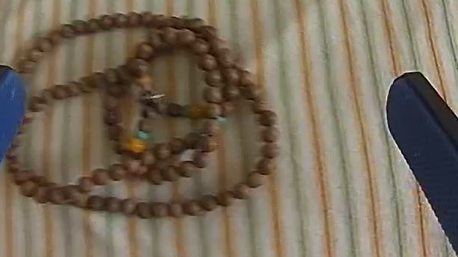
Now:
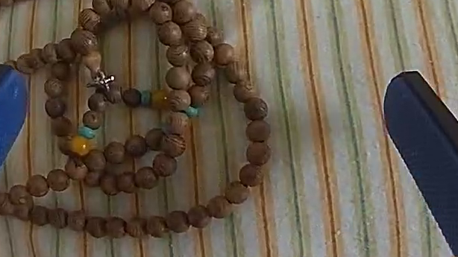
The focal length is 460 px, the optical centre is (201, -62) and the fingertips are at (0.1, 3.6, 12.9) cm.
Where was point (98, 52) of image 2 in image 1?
[149, 75]
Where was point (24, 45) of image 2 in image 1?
[84, 69]
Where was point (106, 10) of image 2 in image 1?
[157, 43]
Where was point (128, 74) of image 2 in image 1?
[170, 93]
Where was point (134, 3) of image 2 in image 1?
[179, 39]
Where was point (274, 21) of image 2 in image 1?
[281, 54]
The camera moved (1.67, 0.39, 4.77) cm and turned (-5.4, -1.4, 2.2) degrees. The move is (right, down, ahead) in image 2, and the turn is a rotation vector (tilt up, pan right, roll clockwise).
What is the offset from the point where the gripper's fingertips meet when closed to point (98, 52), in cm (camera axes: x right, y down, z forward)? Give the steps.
Same point in image 1: (149, 75)
Lens distortion: small
Corrected for the turn = (149, 75) rotated by (5.4, 1.4, -2.2) degrees = (166, 30)
Shift in x = 166 - 98 = 68 px
Pixels from centre = 166 - 201 = -35 px
Depth = (focal length × move right - pixels from centre × move ahead) / shift = (460 × 1.67 - (-35) × 4.77) / 68 = (768.2 - (-166.95)) / 68 = 935.15 / 68 = 13.8 cm
Right of the camera ≈ -3.2 cm
Down from the camera ≈ 3.6 cm
From the fingertips = (right, down, depth) - fingertips = (-3.2, 3.6, 13.8) - (0.1, 3.6, 12.9) = (-3.3, 0.0, 0.9) cm
Is that point where the fingertips would close? maybe
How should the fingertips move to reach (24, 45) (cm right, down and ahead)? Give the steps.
Same point in image 1: (84, 69)
Lens distortion: significant, but it mostly cancels in the depth
Corrected for the turn = (84, 69) rotated by (5.4, 1.4, -2.2) degrees = (102, 27)
Shift in x = 102 - 24 = 78 px
Pixels from centre = 102 - 201 = -99 px
Depth = (focal length × move right - pixels from centre × move ahead) / shift = (460 × 1.67 - (-99) × 4.77) / 78 = (768.2 - (-472.23)) / 78 = 1240.43 / 78 = 15.9 cm
Right of the camera ≈ -6.6 cm
Down from the camera ≈ 4.0 cm
From the fingertips = (right, down, depth) - fingertips = (-6.6, 4.0, 15.9) - (0.1, 3.6, 12.9) = (-6.7, 0.4, 3.0) cm
Is that point where the fingertips would close? no
